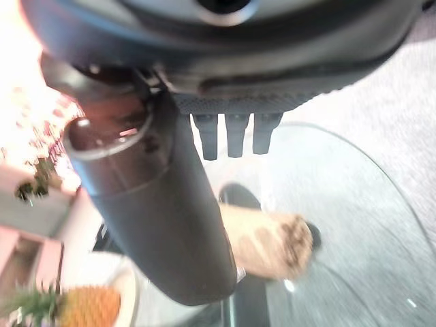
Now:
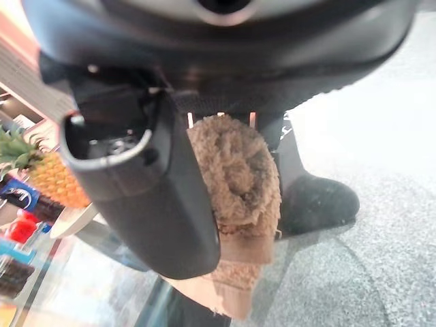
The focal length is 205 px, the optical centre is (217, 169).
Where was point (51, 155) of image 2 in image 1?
[72, 295]
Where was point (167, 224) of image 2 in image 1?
on the gripper
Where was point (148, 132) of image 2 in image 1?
moved
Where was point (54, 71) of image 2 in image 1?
on the gripper
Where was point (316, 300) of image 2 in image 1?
[322, 317]
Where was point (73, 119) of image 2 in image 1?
on the gripper
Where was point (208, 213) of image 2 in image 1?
on the gripper
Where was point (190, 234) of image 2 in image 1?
on the gripper
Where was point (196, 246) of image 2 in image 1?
on the gripper
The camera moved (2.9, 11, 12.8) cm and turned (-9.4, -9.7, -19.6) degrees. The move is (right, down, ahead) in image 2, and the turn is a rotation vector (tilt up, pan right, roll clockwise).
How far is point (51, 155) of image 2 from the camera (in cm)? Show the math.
In image 1: (72, 295)
Lens distortion: small
Without the rotation = (72, 295) rotated by (9.4, 9.7, 19.6) degrees = (103, 203)
Disparity in x = 103 - 51 = 52 px
Pixels from centre = 103 - 217 = -114 px
Depth = (focal length × move right - pixels from centre × move ahead) / disparity = (205 × 2.9 - (-114) × 12.8) / 52 = (594.5 - (-1459.2)) / 52 = 2053.7 / 52 = 39.5 cm
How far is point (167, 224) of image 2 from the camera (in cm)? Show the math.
In image 1: it moves with the camera, so can't triangulate
Depth by eye ≈ 6.8 cm
